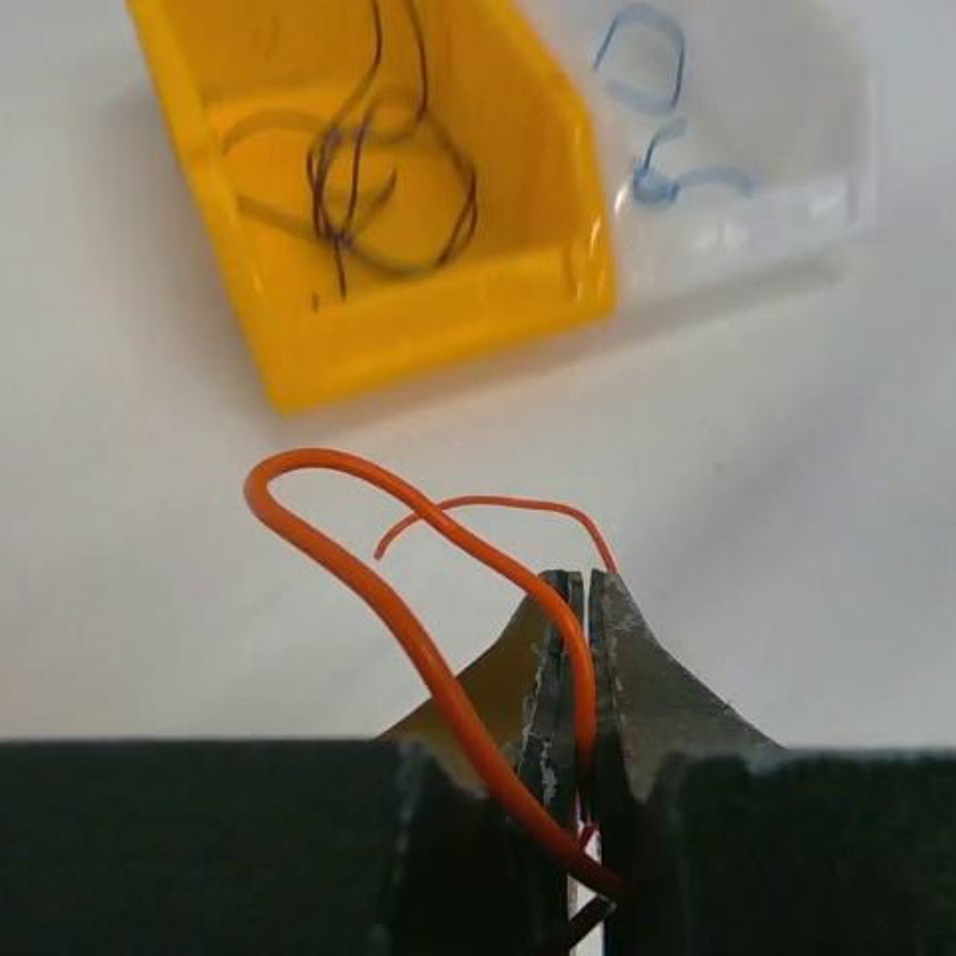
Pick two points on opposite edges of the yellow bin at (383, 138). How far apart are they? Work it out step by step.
True span ≈ 12.2 cm
Edge pixels: (199, 209), (576, 93)
Span in pixels = √((576 - 199)² + (209 - 93)²) = 394 px
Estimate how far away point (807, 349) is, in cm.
34.4
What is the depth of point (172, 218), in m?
0.330
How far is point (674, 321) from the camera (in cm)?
34.0
